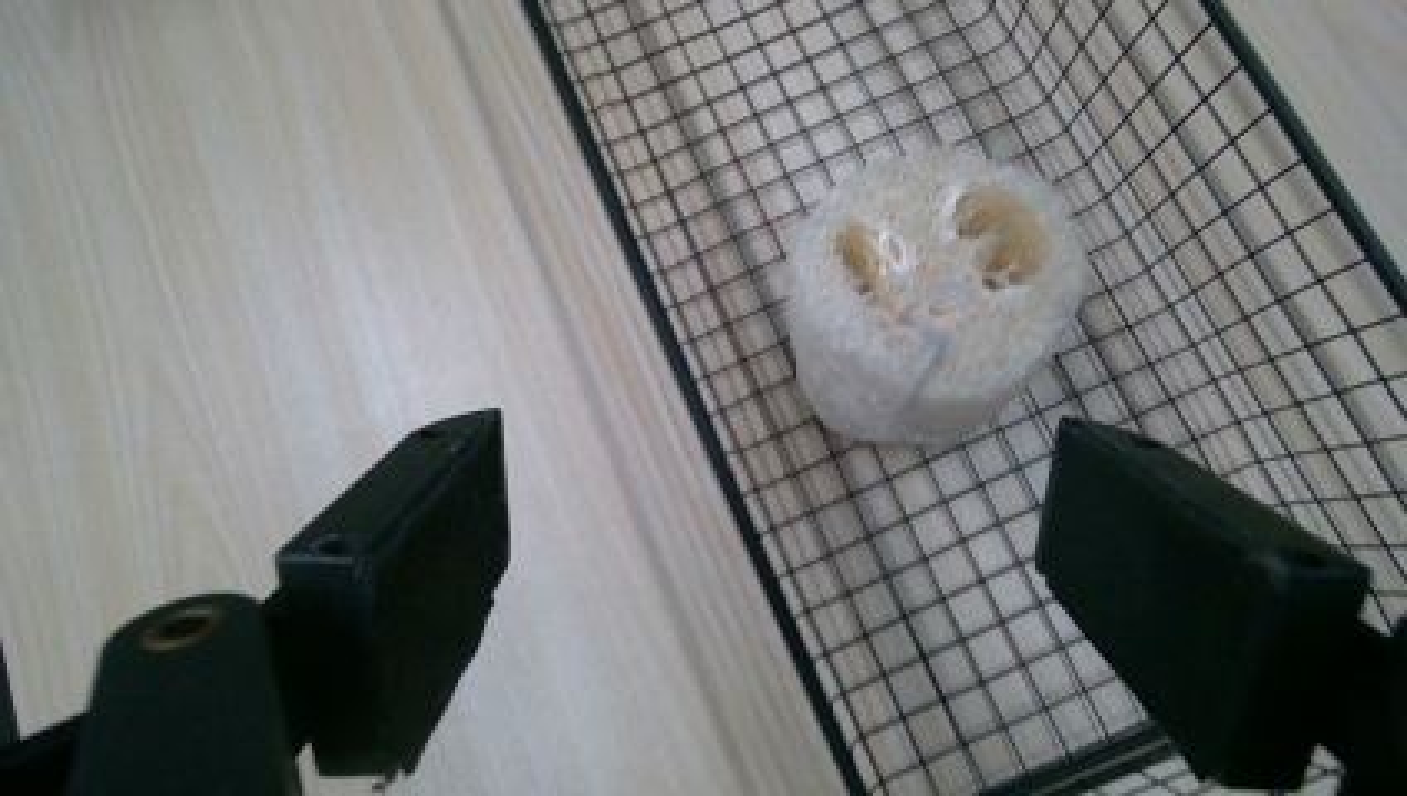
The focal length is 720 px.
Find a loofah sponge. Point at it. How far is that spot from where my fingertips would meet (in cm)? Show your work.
Where the fingertips would meet: pixel (759, 439), depth ≈ 11.2 cm
Loofah sponge: pixel (940, 260), depth ≈ 15.2 cm
Forward = object depth - fingertip depth = 15.2 - 11.2 = 4.0 cm
Right of the fingertips ≈ 4.1 cm
Down from the fingertips ≈ -3.5 cm
Straight-line distance = √(forward² + right² + down²) = √(4.0² + 4.1² + (-3.5)²) = 6.7 cm
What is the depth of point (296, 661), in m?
0.064
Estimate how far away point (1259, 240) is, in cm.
22.6
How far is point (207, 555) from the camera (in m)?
0.236
